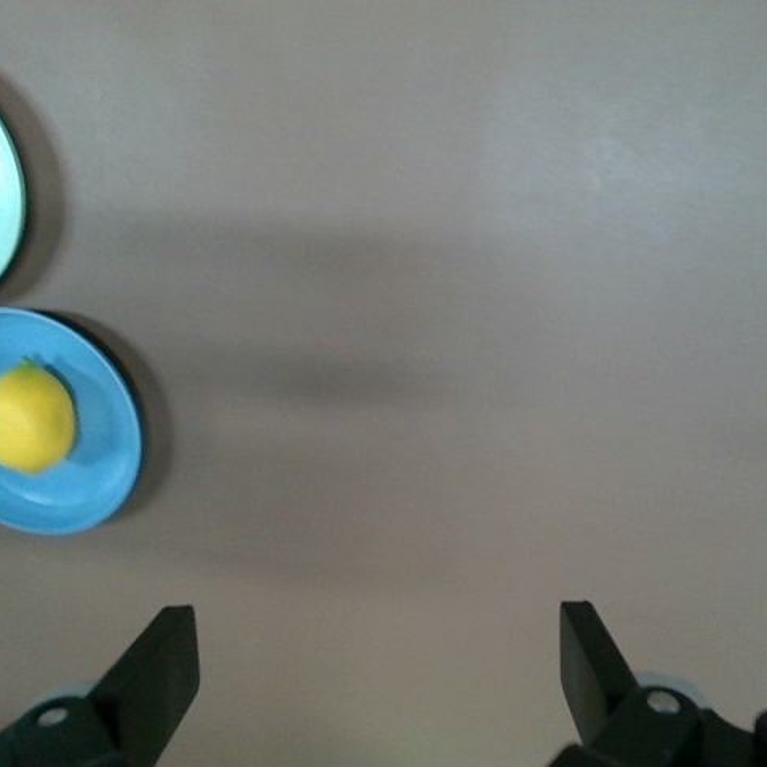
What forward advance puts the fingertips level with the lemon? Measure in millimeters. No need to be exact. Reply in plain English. Along the tool axis, the lemon sits beyond the tool tip by 315 millimetres.
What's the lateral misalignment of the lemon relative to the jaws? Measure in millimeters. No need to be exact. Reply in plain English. The sideways correction needed to align the end effector with the lemon is 290 millimetres left.
